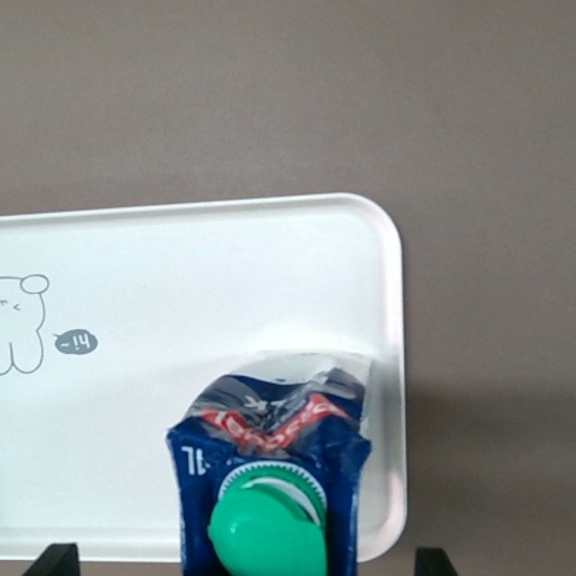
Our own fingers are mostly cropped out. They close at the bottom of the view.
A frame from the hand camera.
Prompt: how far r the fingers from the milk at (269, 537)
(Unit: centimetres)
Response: 1 cm

